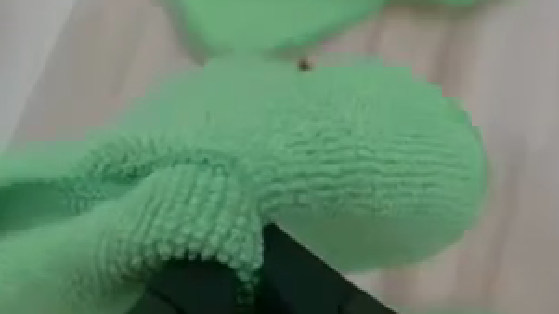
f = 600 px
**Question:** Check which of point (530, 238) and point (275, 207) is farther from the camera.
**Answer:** point (530, 238)

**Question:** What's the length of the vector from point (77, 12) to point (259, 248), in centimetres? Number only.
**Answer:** 30.1

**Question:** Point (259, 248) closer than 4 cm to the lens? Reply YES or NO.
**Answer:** NO.

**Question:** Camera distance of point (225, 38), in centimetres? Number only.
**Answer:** 37.2

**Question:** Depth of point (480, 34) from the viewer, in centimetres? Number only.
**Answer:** 44.0

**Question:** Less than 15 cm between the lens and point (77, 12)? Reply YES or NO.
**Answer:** NO.

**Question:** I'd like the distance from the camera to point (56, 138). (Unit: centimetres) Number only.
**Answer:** 32.8

